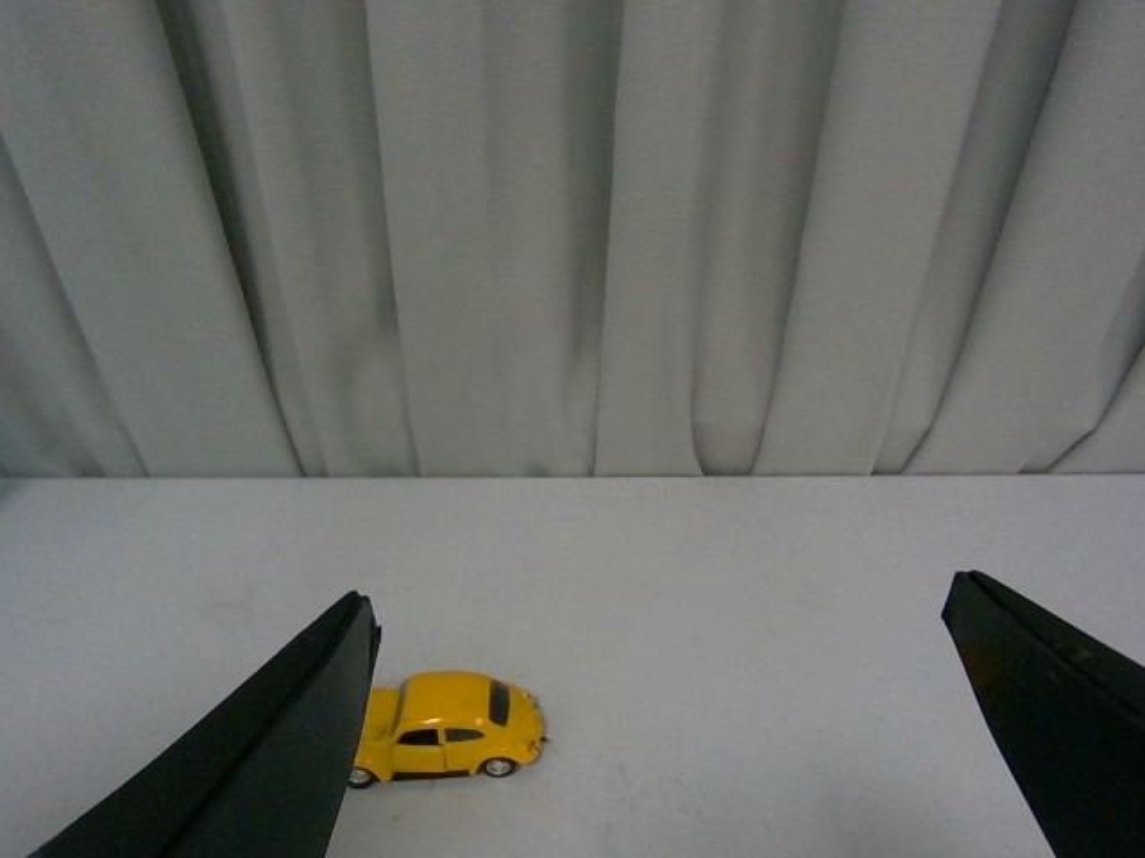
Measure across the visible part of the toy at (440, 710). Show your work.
Actual span ≈ 5.0 cm
Endpoints: (437, 673), (446, 776)
Span in the image = √((446 − 437)² + (776 − 673)²) = 103 px
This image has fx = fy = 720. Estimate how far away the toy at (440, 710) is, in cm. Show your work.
Depth = focal length × actual span / span in the image = 720 × 5.0 / 103 = 35.0 cm
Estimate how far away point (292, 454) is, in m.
0.59
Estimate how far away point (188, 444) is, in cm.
57.5
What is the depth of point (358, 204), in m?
0.46
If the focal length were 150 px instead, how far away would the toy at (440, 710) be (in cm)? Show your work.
Depth = focal length × actual span / span in the image = 150 × 5.0 / 103 = 7.3 cm
